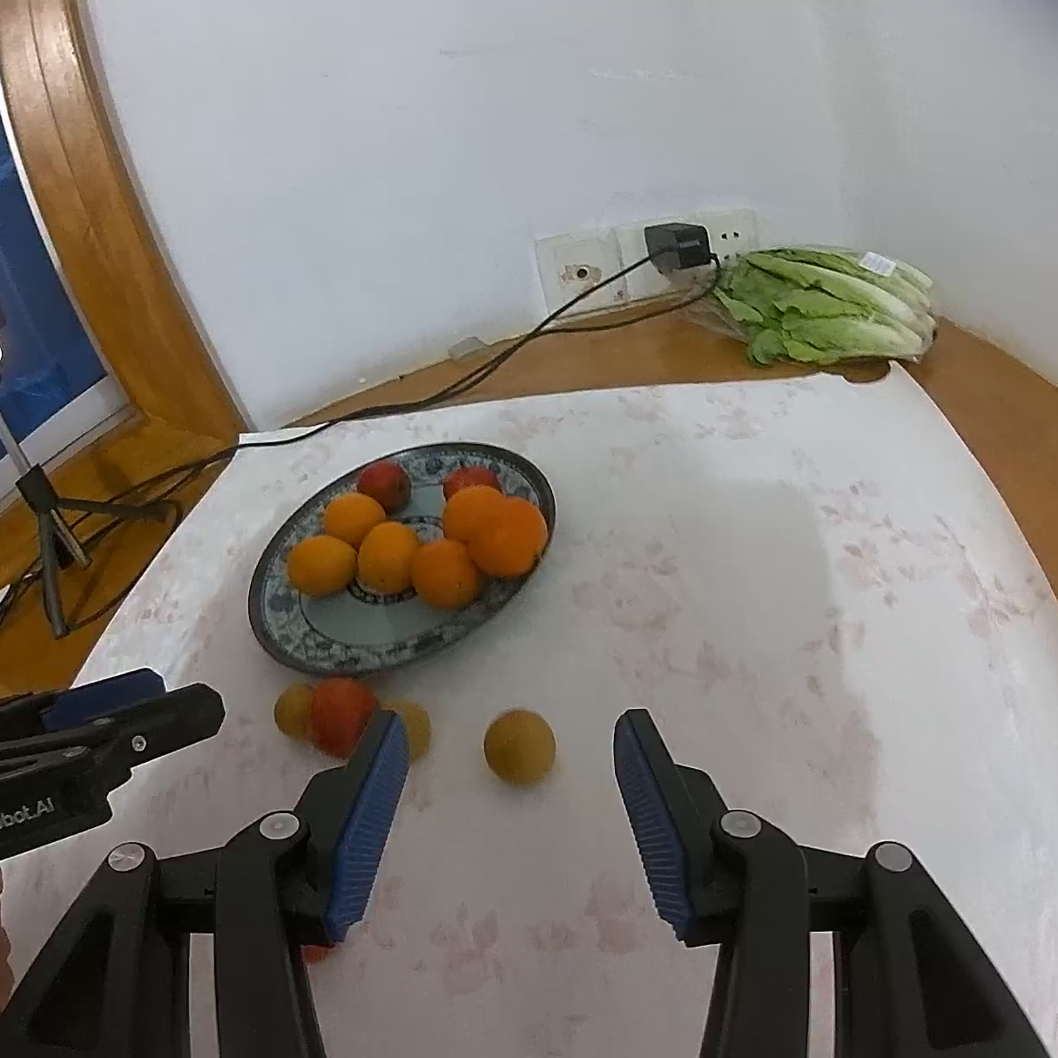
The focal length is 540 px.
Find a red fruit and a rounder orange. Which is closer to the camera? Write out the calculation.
Red fruit: at (384, 481), depth ≈ 30.0 cm
Rounder orange: at (389, 548), depth ≈ 25.2 cm
Comparison: 25.2 < 30.0
Closer: rounder orange
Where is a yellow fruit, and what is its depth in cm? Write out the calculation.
Pixel: (321, 563)
Opposite edges: (321, 535), (321, 596)
Apparent span = 596 - 535 = 61 px
True span ≈ 3.2 cm
Depth = focal length × true span / apparent span = 540 × 3.2 / 61 = 28.3 cm
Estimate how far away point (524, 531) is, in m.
0.223
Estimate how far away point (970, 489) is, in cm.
21.8
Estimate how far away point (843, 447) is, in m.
0.272
